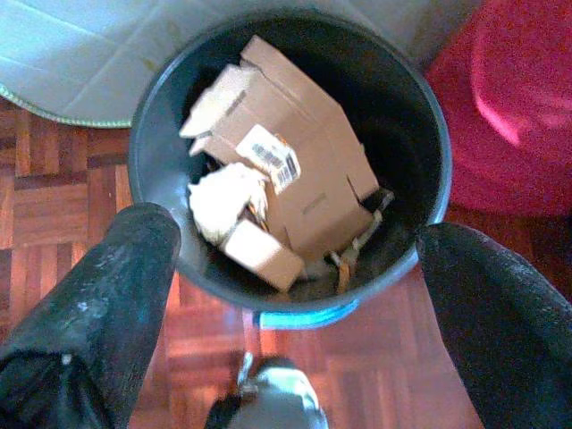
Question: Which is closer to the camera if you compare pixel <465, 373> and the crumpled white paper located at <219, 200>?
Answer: Pixel <465, 373>.

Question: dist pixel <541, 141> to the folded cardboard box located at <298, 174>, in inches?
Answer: About 10.4 inches.

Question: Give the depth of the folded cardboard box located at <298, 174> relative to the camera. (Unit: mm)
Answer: About 446 millimetres.

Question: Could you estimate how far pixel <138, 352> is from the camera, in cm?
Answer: About 7.1 centimetres.

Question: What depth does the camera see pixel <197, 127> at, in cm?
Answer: About 42.3 centimetres.

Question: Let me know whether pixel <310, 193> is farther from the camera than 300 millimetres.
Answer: Yes.

